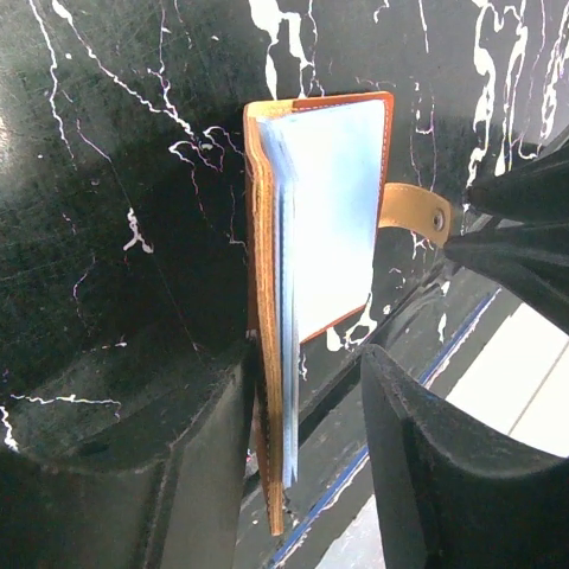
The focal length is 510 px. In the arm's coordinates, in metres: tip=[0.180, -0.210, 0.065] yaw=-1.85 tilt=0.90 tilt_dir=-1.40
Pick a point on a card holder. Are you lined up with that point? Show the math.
Card holder: at (415, 210)
Going straight down, the gripper lands at: (195, 290)
Gap right in the picture ≈ 0.107 m
Gap up in the picture ≈ 0.005 m
Picture right, in the arm's axes = (cos(yaw), sin(yaw)) = (cos(-1.85), sin(-1.85)) = (-0.276, -0.961)
Picture up, in the arm's axes = (-sin(yaw), cos(yaw)) = (0.961, -0.276)
Move = gap right · picture right + gap up · picture up = 0.107 · (-0.276, -0.961) + 0.005 · (0.961, -0.276) = (-0.025, -0.104) m
Goal = tip + move = (0.180, -0.210) + (-0.025, -0.104) = (0.155, -0.314) m
Length of the move = √((-0.025)² + (-0.104)²) = 0.107 m
Lined up (within 0.02 m)? 0.107 ≥ 0.02, so no
